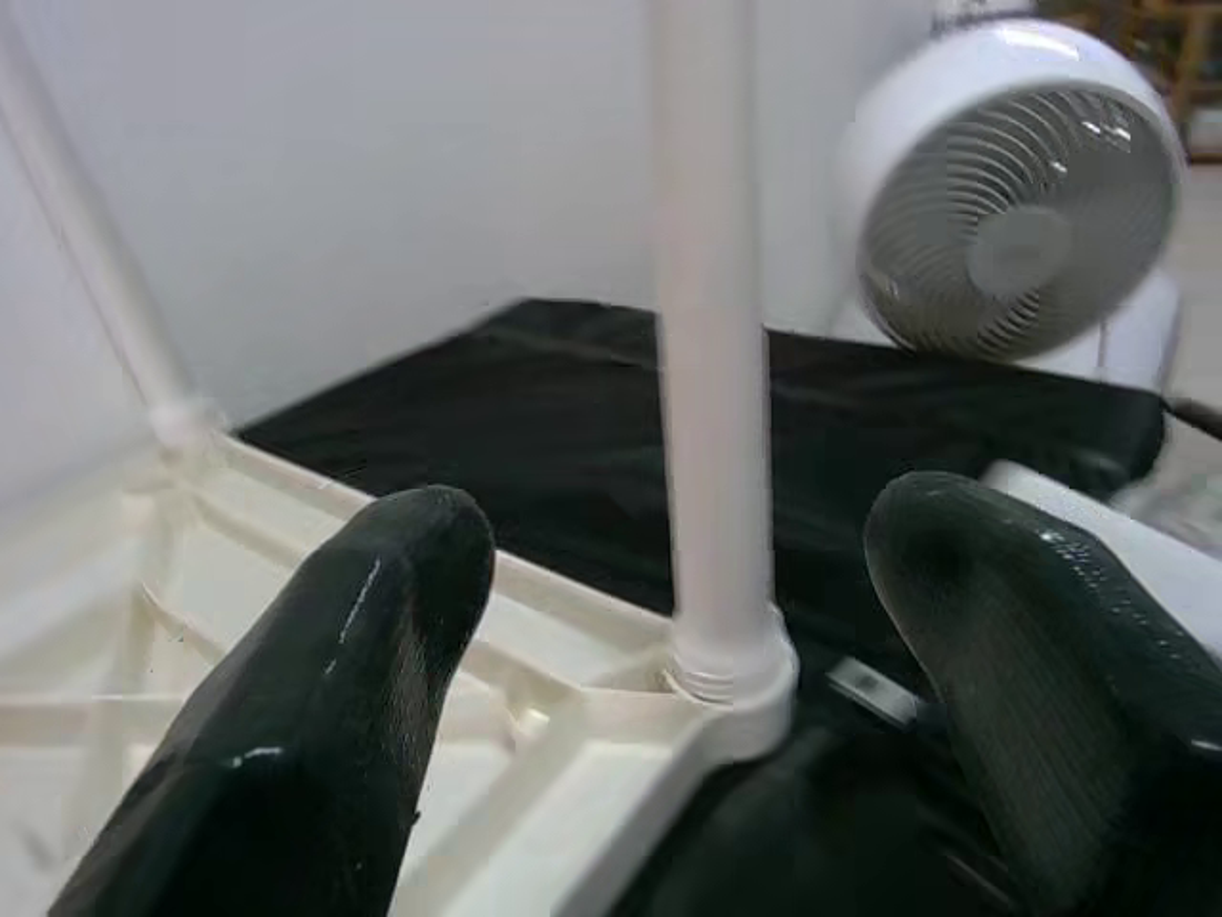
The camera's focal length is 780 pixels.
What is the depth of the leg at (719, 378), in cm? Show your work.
Physical size ~ 3.2 cm
Endpoints: (662, 380), (767, 377)
Size in pixels = sqrt((767 - 662)**2 + (380 - 377)**2) = 105 px
Distance from the camera = focal length * physical size / size in pixels = 780 * 3.2 / 105 = 23.8 cm
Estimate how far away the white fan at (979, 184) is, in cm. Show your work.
Physical size ~ 24.0 cm
Endpoints: (838, 160), (1175, 218)
Size in pixels = sqrt((1175 - 838)**2 + (218 - 160)**2) = 342 px
Distance from the camera = focal length * physical size / size in pixels = 780 * 24.0 / 342 = 54.7 cm
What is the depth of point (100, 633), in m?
0.378
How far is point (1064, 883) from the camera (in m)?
0.066
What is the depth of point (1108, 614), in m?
0.065
